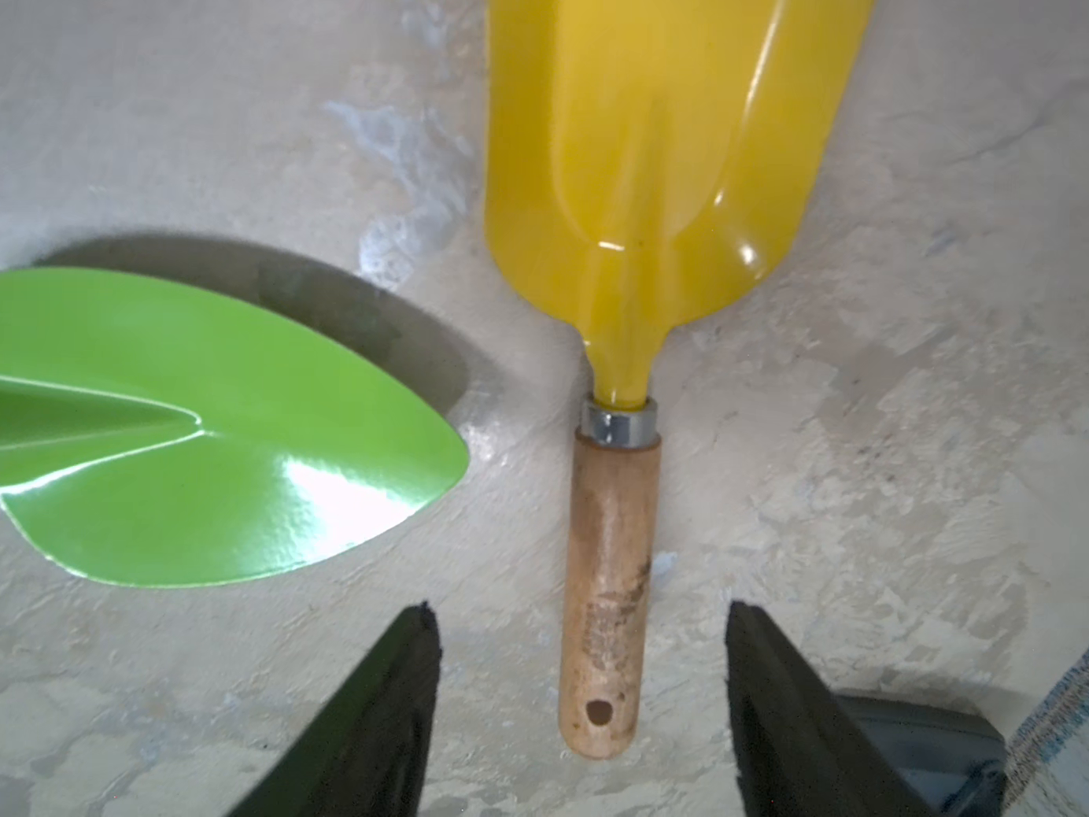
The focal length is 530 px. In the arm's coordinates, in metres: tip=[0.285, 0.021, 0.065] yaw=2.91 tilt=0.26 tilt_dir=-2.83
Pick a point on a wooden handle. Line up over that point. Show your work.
Wooden handle: pixel (612, 566)
Where the gripper would land: (539, 470)
Error right in the picture ≈ 0.014 m
Error up in the picture ≈ -0.012 m
Picture right, in the arm's axes = (cos(yaw), sin(yaw)) = (cos(2.91), sin(2.91)) = (-0.973, 0.230)
Picture up, in the arm's axes = (-sin(yaw), cos(yaw)) = (-0.230, -0.973)
Move = error right × picture right + error up × picture up = 0.014 × (-0.973, 0.230) + (-0.012) × (-0.230, -0.973) = (-0.011, 0.015) m
Goal = tip + move = (0.285, 0.021) + (-0.011, 0.015) = (0.274, 0.036) m
Length of the move = √((-0.011)² + 0.015²) = 0.019 m
Lined up before the move (within 0.02 m)? 0.019 < 0.02, so yes
